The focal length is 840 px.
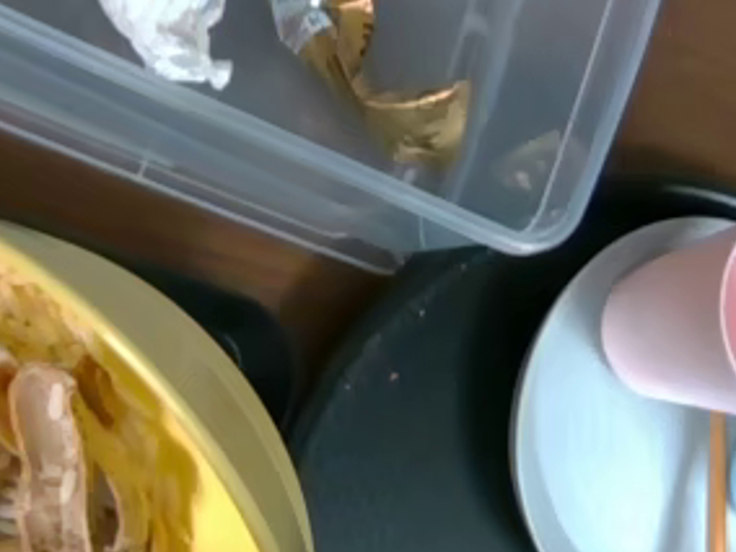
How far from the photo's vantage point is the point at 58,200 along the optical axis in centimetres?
30.1

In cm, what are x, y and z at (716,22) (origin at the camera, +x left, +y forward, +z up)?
(-16.6, 42.1, 12.1)

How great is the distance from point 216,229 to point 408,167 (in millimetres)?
80

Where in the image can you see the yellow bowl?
(141,364)

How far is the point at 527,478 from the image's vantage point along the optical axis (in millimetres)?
339

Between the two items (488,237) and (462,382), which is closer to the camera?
(488,237)

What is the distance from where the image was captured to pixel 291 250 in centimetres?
33.0

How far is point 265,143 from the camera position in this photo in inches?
8.92

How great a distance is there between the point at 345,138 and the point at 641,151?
14.6 cm

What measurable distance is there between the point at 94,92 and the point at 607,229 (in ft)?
0.72

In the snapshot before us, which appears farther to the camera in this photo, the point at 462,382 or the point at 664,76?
the point at 664,76

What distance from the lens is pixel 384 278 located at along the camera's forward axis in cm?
34.1

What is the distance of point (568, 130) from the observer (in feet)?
0.90

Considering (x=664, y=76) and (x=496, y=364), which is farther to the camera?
(x=664, y=76)

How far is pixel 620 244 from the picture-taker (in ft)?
1.18

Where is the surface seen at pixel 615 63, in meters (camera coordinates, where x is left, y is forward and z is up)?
(-0.076, 0.270, 0.065)

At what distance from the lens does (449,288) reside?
1.154ft

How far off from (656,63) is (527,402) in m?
0.18
